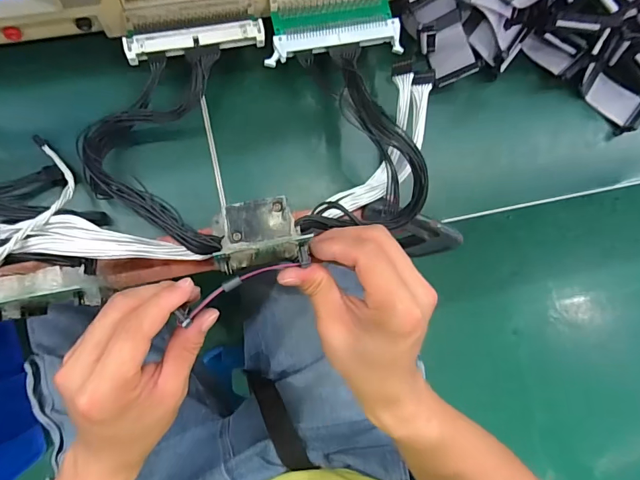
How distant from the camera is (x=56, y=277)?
0.24 metres

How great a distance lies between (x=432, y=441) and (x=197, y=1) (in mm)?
362

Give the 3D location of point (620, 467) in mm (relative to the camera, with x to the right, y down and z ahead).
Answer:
(1086, 828, 1571)

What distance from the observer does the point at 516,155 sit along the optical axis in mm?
386

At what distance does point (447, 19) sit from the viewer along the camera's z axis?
363mm

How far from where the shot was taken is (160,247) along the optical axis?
292 mm

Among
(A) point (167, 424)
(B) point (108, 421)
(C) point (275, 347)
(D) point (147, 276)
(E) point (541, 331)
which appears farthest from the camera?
(E) point (541, 331)

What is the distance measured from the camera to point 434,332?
123.8cm

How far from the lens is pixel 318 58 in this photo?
35.0 centimetres

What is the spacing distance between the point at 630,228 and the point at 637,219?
0.04 m

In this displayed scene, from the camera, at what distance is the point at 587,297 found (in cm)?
122.0

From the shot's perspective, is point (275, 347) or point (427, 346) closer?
point (275, 347)

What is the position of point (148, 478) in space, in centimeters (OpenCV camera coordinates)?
(-17.8, 24.6, 42.0)

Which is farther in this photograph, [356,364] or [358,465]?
[358,465]

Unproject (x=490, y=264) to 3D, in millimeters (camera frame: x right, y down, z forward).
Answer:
(470, 68, 1185)

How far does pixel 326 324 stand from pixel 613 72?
1.182ft

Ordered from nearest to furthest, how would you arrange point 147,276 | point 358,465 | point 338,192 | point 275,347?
point 147,276
point 338,192
point 358,465
point 275,347

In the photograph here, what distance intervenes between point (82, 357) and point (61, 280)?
47mm

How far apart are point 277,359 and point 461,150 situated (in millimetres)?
302

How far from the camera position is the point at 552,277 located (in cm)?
122.7

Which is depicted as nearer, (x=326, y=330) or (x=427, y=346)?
(x=326, y=330)

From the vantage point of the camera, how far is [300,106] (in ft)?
1.17

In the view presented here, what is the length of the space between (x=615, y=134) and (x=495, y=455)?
0.31 meters
